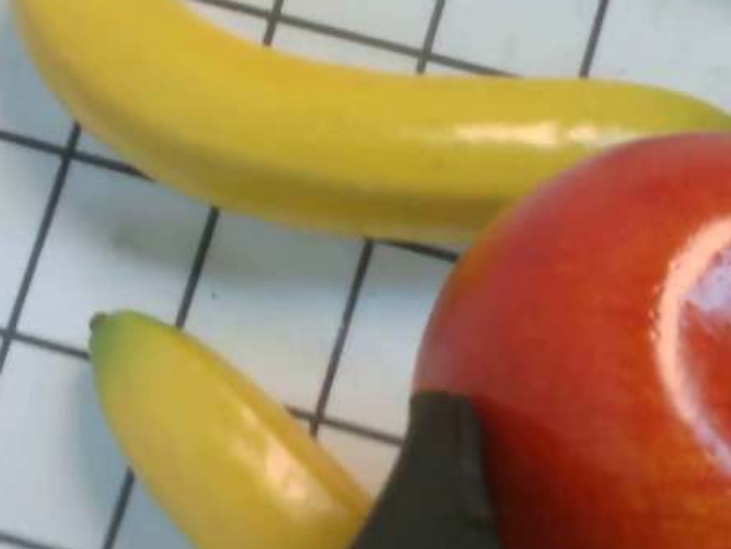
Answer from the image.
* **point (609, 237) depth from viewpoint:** 10.1 centimeters.
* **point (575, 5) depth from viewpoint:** 25.8 centimeters.
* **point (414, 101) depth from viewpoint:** 21.4 centimeters.
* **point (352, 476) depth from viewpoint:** 24.7 centimeters.
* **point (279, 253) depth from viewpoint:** 25.3 centimeters.
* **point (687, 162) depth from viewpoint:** 10.5 centimeters.
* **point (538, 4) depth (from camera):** 26.0 centimeters.
